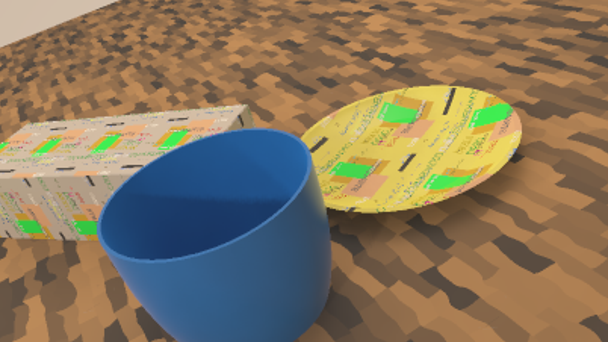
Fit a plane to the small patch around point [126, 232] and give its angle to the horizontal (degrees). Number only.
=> 88
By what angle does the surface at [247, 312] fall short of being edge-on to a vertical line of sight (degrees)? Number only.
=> 6
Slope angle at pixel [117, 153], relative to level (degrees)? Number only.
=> 0
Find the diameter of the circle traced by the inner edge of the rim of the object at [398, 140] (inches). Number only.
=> 6.6
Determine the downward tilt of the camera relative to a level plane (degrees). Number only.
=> 30
